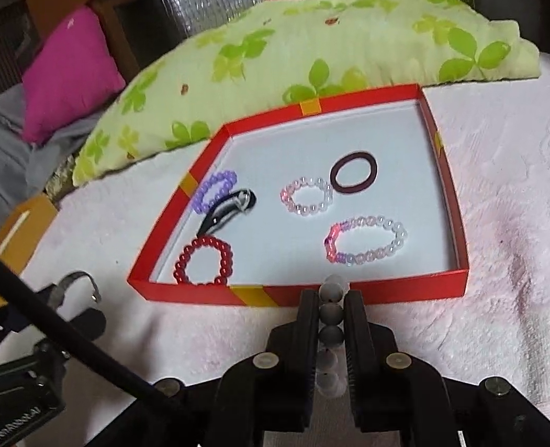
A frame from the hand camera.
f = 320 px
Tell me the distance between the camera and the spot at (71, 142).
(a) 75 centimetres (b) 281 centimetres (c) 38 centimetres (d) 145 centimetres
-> (a)
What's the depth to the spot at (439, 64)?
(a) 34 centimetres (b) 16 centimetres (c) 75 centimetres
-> (a)
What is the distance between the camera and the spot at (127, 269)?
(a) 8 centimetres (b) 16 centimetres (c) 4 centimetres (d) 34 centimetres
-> (d)
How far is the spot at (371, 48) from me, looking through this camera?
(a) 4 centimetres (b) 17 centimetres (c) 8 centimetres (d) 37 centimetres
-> (d)
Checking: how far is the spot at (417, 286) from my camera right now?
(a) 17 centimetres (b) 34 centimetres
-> (a)
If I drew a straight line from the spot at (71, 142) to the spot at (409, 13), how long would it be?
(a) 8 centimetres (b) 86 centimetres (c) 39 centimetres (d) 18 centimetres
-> (b)
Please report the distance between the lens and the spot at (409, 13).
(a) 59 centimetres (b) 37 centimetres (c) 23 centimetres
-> (b)
